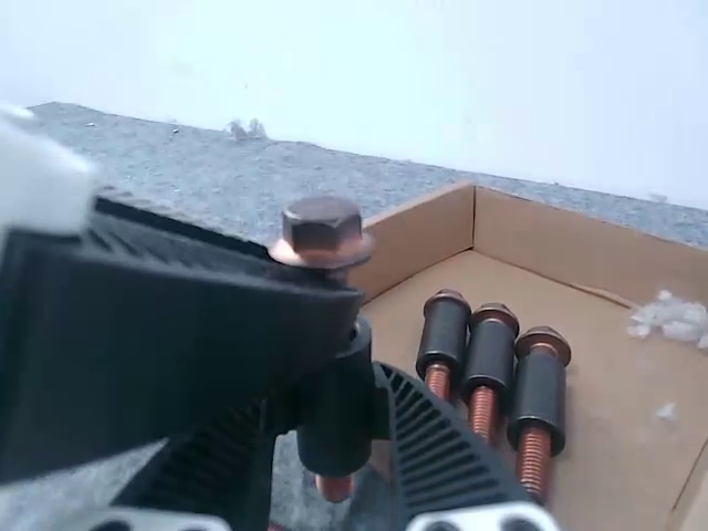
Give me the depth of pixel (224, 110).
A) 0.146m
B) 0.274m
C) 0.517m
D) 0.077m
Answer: C
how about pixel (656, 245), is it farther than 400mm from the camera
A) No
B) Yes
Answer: A
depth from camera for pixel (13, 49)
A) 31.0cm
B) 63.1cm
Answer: B
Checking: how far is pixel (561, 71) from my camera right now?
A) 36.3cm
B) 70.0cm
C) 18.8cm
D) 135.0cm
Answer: A
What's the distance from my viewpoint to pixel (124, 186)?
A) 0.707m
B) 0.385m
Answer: B
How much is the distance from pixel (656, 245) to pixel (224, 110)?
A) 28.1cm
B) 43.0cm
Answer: B
